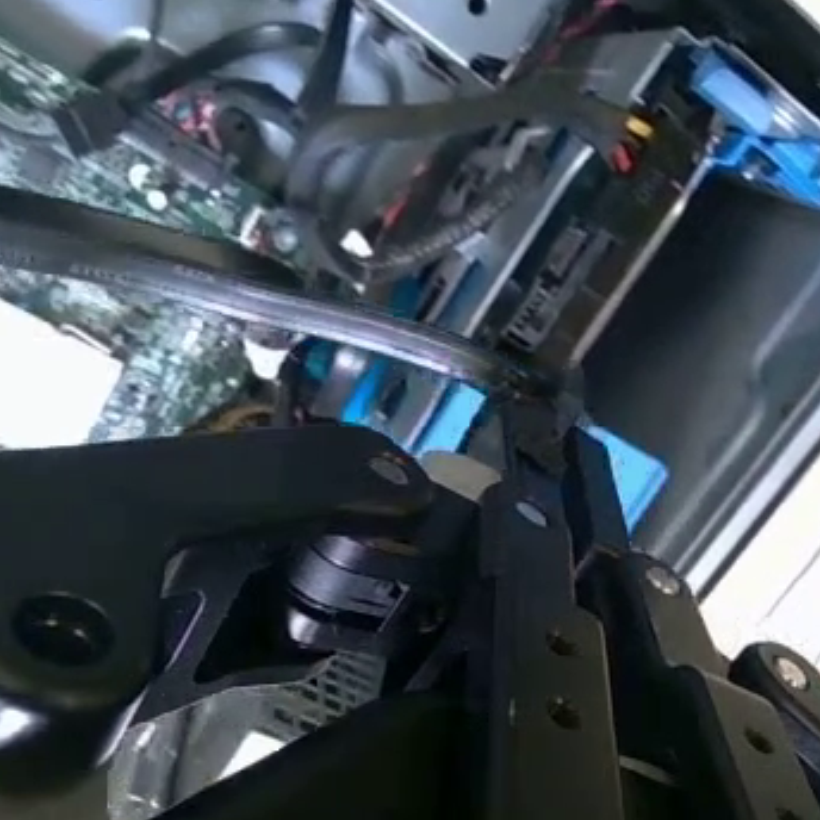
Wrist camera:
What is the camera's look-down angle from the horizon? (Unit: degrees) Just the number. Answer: 69
